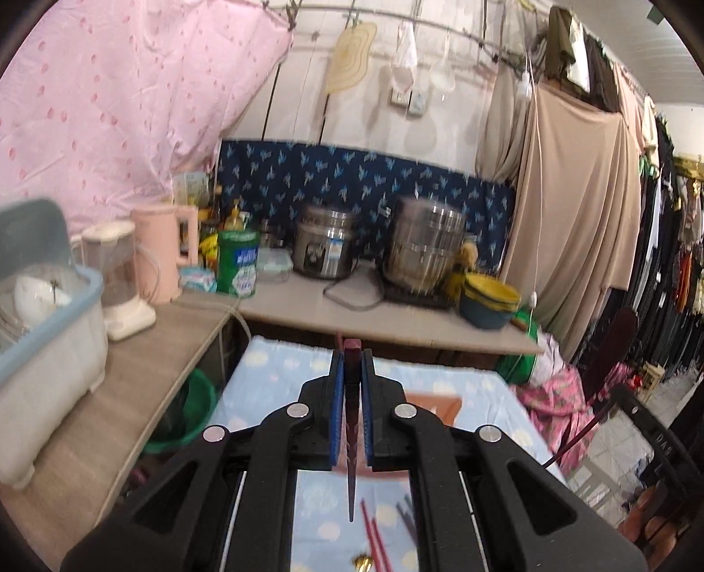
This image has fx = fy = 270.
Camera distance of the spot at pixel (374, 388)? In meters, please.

0.091 m

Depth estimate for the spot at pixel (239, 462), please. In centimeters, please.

5.9 cm

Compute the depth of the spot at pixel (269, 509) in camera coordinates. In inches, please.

1.5 in

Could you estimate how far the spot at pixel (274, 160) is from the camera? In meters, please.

1.111 m

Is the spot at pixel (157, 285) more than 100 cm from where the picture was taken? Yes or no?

no

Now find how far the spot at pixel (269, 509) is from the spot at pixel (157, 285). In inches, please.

28.0 in

